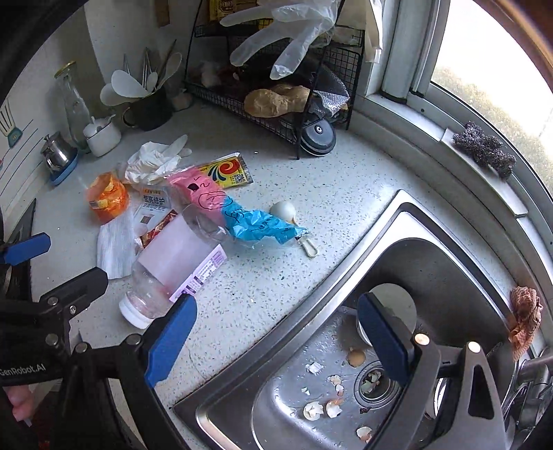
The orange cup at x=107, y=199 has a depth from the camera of 224 mm.
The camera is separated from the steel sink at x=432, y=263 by 269 mm.
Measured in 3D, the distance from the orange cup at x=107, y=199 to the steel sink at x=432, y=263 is 500 mm.
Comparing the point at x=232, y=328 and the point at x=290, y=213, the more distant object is the point at x=290, y=213.
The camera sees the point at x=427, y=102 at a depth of 266 mm.
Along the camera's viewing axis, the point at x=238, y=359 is 181 mm out.
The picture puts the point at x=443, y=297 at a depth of 278 mm.
